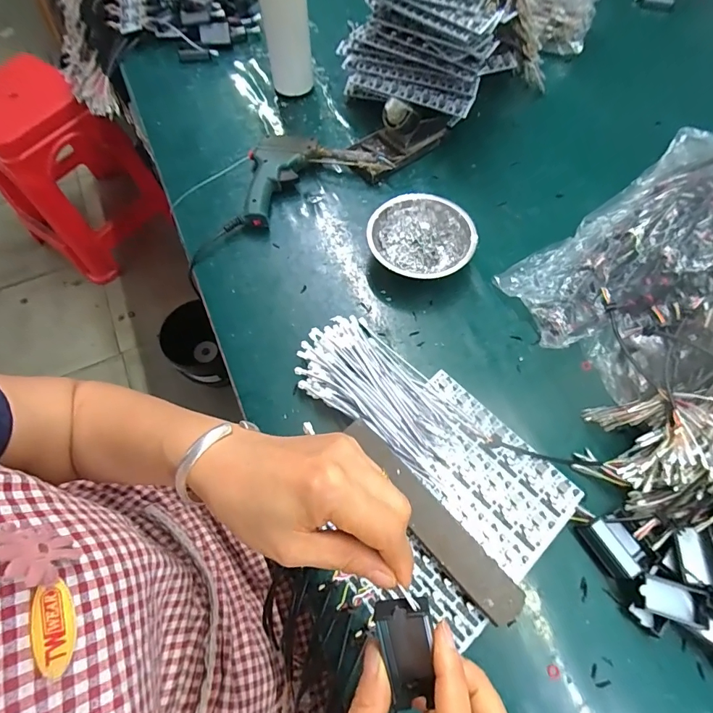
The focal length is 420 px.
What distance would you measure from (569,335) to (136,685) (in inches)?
18.90

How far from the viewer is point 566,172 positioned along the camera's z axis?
0.601 metres

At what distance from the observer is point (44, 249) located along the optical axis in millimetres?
1383

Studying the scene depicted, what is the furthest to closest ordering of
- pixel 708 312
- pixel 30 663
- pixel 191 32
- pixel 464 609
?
pixel 191 32 → pixel 708 312 → pixel 464 609 → pixel 30 663

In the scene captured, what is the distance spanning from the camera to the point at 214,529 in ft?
1.645

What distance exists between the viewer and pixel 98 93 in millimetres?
825

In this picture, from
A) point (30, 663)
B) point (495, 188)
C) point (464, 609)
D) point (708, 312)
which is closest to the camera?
point (30, 663)

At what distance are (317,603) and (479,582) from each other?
144mm

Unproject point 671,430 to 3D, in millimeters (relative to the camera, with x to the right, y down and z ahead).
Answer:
(289, 68, 386)

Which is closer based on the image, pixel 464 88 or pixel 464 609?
pixel 464 609

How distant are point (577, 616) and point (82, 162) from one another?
1888 millimetres

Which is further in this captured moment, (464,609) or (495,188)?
(495,188)

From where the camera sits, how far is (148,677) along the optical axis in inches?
9.98

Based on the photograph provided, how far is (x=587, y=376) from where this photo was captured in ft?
1.551

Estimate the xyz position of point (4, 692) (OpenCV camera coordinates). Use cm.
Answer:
(-15.7, 15.0, 18.8)

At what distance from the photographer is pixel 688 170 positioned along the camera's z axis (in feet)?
1.662

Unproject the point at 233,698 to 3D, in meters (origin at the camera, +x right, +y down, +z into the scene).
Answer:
(-0.109, 0.302, 0.372)

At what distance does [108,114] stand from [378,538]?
1.049m

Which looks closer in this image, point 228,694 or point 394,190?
point 228,694

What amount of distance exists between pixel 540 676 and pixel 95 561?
1.186 ft

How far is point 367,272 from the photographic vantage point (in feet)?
1.765

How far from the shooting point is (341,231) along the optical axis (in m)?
0.567

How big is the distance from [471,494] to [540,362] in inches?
7.30
